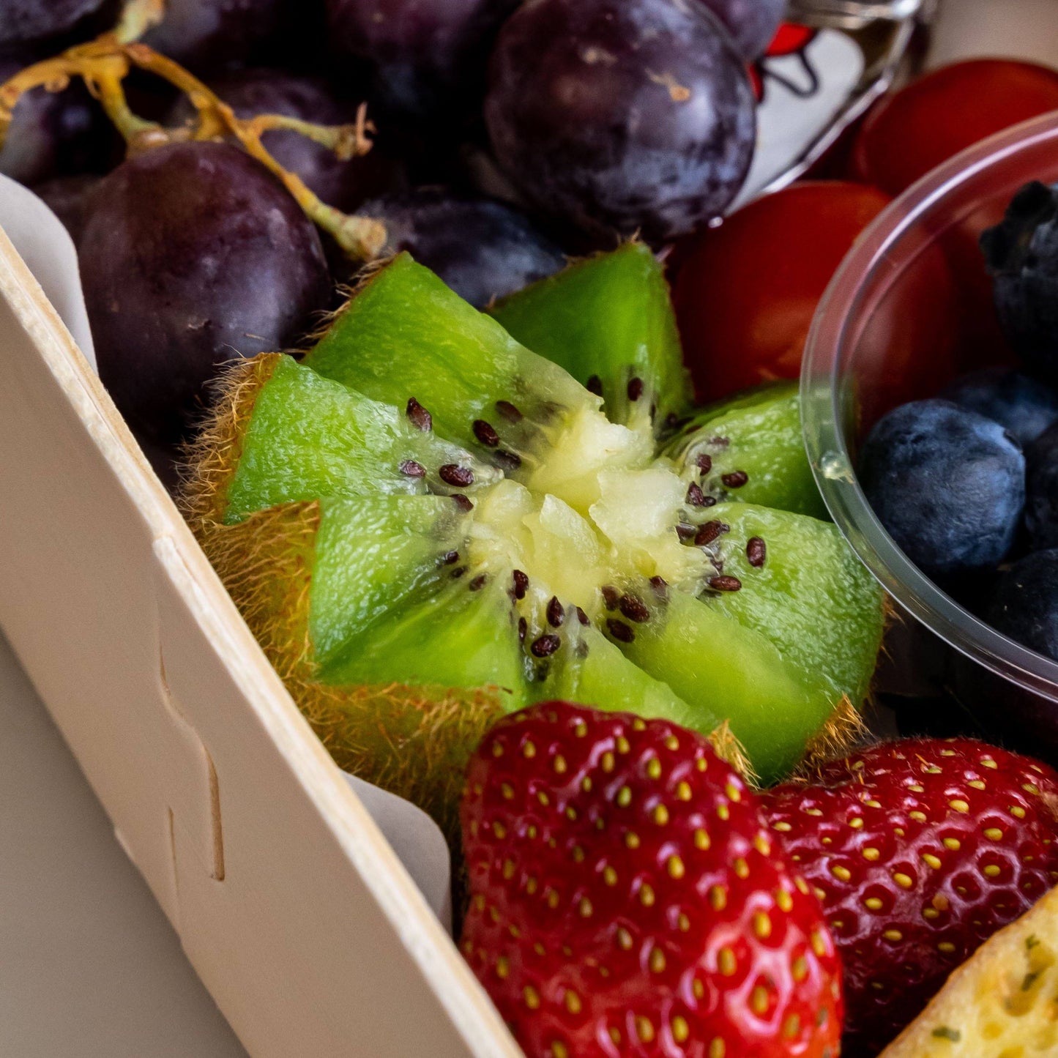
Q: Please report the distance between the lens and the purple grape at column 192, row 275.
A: roughly 11.8cm
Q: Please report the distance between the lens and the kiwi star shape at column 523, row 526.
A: roughly 11.3cm
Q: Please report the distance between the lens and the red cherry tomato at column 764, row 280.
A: roughly 14.6cm
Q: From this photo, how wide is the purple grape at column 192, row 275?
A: roughly 2.1cm
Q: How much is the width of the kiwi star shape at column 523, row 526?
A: roughly 4.7cm
